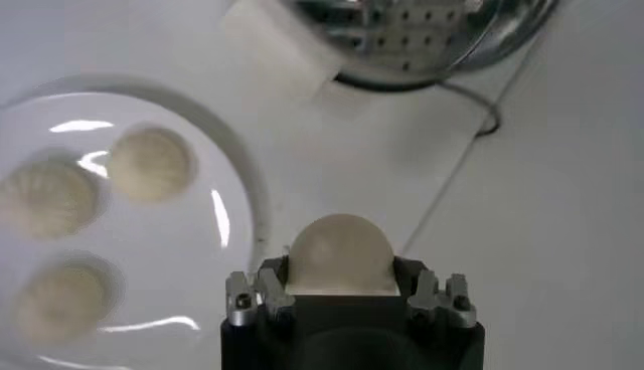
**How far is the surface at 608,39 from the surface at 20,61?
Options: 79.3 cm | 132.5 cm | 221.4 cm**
79.3 cm

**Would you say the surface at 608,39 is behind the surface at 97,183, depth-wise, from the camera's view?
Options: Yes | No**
Yes

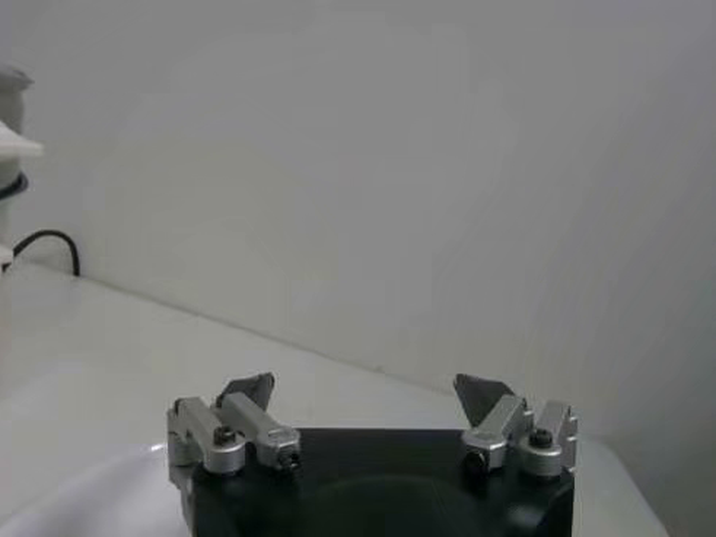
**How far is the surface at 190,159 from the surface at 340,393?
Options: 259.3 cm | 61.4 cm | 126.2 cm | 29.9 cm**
29.9 cm

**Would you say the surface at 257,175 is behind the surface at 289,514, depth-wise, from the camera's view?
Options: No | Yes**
Yes

